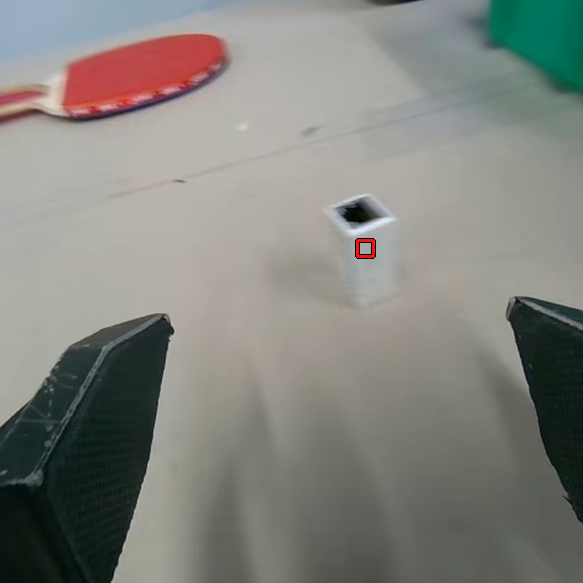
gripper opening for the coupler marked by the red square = 18 mm
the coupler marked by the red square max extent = 37 mm
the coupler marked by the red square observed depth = 158 mm
